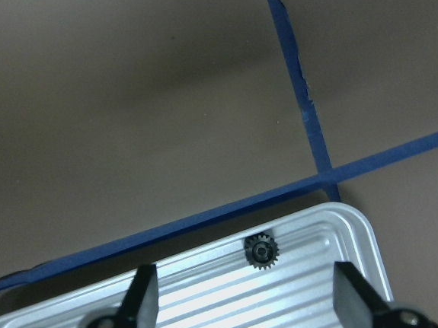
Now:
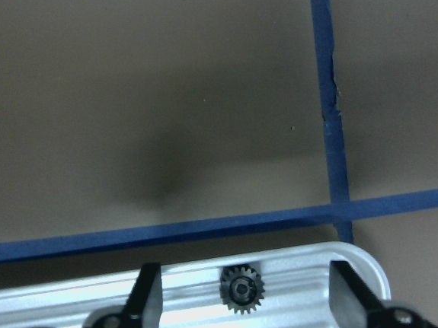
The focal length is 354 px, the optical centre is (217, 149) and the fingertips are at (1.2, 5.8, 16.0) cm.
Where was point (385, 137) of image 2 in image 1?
[351, 113]
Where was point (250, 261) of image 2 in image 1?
[264, 229]
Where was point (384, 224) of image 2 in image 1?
[362, 181]
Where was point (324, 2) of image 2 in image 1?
[284, 16]
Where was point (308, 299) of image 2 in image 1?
[313, 249]
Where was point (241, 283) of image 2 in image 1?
[260, 247]
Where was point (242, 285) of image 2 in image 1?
[261, 248]
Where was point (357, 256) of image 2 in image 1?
[345, 210]
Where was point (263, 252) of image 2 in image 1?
[272, 221]
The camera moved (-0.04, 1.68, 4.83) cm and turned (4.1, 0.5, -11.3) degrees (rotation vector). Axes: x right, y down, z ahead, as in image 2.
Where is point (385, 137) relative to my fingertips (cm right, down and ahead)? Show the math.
In image 1: (351, 113)
Lens distortion: small
Corrected for the turn = (351, 113) rotated by (-4.1, -0.5, 11.3) degrees = (349, 165)
Parallax in x = 349 - 385 = -36 px
Pixels from centre = 349 - 217 = 132 px
Depth = (focal length * move right - pixels from centre * move ahead) / parallax = (354 * (-0.04) - 132 * 4.83) / (-36) = (-14.16 - 637.56) / (-36) = -651.72 / (-36) = 18.1 cm
Right of the camera = (x - centre x) * depth / focal length = (385 - 217) * 18.1 / 354 = 8.6 cm
Down from the camera = (y - centre y) * depth / focal length = (137 - 149) * 18.1 / 354 = -0.6 cm
From the fingertips = (right, down, depth) - fingertips = (8.6, -0.6, 18.1) - (1.2, 5.8, 16.0) = (7.4, -6.4, 2.1) cm
Between the fingers? no
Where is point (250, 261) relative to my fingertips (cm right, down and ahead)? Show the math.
In image 1: (264, 229)
Lens distortion: small
Corrected for the turn = (264, 229) rotated by (-4.1, -0.5, 11.3) degrees = (242, 263)
Parallax in x = 242 - 250 = -8 px, too small to triangulate
Estimated depth ~ 16.5 cm
Right of the camera = (x - centre x) * depth / focal length = (250 - 217) * 16.5 / 354 = 1.5 cm
Down from the camera = (y - centre y) * depth / focal length = (261 - 149) * 16.5 / 354 = 5.2 cm
From the fingertips = (right, down, depth) - fingertips = (1.5, 5.2, 16.5) - (1.2, 5.8, 16.0) = (0.3, -0.6, 0.5) cm
Between the fingers? maybe
